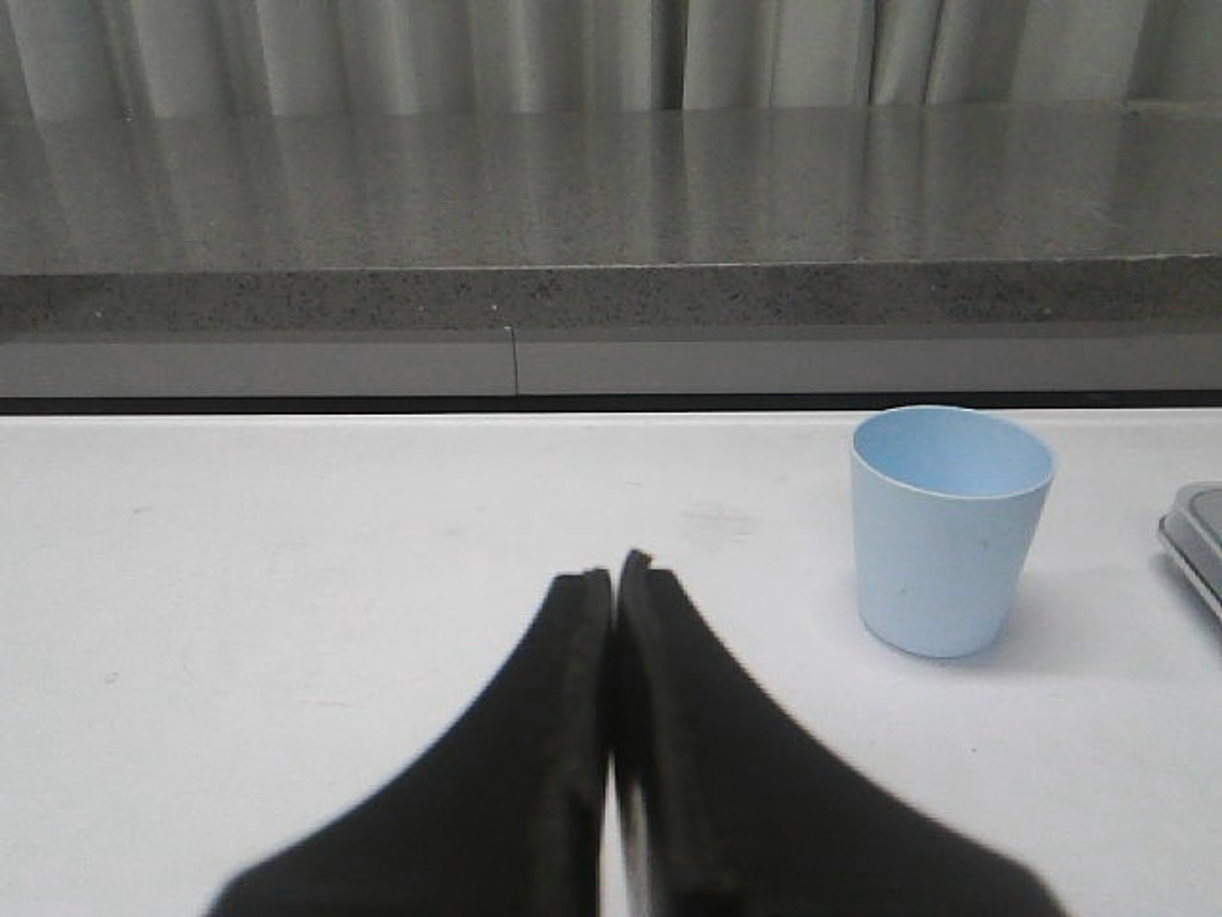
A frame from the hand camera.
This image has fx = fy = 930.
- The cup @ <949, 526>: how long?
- About 10 cm
